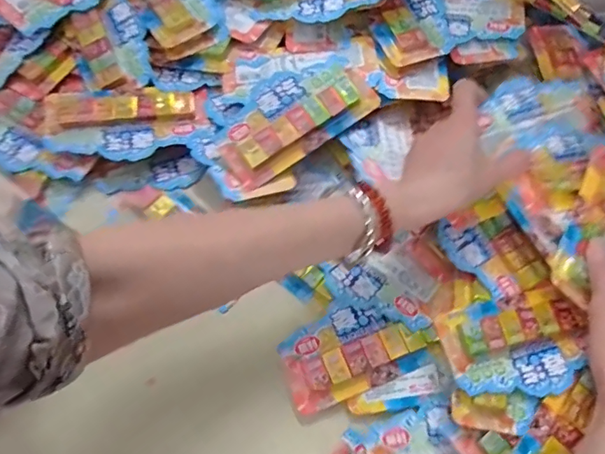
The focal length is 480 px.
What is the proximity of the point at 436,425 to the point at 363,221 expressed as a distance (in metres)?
0.180

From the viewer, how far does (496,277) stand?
39.4cm

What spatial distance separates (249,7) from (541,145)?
12.05 inches

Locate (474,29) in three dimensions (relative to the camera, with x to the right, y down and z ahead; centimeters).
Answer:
(16.4, -18.8, 45.5)

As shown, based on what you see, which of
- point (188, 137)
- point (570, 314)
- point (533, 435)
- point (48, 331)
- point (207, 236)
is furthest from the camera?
point (188, 137)

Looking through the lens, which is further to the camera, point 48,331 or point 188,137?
point 188,137

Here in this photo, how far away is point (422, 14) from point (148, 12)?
267 millimetres

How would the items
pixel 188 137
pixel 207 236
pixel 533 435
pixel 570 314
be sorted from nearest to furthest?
1. pixel 207 236
2. pixel 533 435
3. pixel 570 314
4. pixel 188 137

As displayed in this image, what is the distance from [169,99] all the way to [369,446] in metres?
0.351

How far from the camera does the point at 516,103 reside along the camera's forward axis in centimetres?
42.4

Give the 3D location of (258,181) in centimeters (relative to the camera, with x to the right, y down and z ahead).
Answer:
(-3.8, -3.9, 41.9)

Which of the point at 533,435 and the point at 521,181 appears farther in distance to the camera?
the point at 521,181

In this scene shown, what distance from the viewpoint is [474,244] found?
0.403 meters

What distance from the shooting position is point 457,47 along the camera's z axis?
449 millimetres

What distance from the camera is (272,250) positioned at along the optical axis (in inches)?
12.30

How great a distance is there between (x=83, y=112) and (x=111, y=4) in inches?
4.99

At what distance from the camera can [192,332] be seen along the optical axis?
40.8 cm

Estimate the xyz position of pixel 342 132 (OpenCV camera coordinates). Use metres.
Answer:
(0.037, -0.085, 0.435)

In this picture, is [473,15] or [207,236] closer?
[207,236]

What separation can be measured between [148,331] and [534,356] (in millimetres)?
289

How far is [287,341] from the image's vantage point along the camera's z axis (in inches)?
15.82

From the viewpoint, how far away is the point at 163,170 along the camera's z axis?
1.525 feet

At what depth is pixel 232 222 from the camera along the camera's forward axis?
0.980ft
